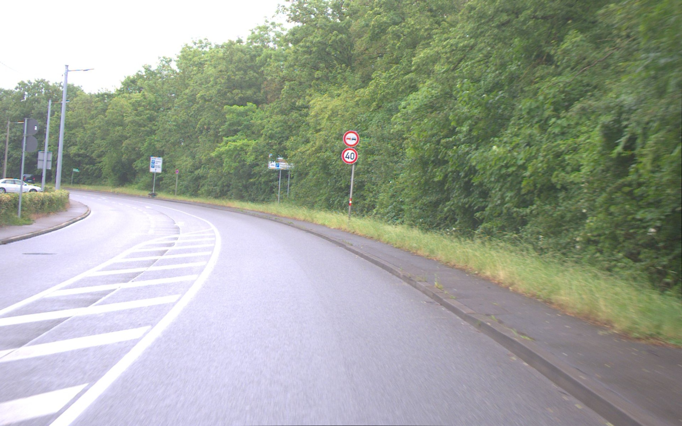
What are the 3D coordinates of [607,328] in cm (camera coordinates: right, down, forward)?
(295, 131, 1337)

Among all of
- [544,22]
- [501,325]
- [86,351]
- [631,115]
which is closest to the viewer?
[86,351]

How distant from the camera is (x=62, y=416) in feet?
27.2

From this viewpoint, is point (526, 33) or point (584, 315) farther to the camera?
point (526, 33)

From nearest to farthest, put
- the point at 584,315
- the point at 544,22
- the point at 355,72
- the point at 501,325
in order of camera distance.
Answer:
the point at 501,325 → the point at 584,315 → the point at 544,22 → the point at 355,72

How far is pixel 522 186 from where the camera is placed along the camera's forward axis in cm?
2582

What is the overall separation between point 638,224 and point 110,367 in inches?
429

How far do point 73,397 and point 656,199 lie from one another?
1064 cm

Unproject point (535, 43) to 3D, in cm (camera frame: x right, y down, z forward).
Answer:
(470, -392, 2898)

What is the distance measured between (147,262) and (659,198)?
11.9 m

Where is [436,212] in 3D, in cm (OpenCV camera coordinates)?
(322, 13, 4001)

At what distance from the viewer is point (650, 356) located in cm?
1079

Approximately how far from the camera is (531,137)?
80.0 feet

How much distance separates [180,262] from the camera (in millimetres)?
25582

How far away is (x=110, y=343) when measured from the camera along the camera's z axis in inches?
482

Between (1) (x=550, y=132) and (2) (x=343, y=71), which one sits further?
(2) (x=343, y=71)

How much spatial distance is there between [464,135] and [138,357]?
20.1 metres

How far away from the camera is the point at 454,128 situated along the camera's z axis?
32762mm

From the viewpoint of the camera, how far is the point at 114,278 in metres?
20.8

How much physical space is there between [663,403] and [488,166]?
21982mm

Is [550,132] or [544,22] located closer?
[550,132]

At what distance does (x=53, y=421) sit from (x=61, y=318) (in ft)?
21.8

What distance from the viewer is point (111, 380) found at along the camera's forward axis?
983 cm
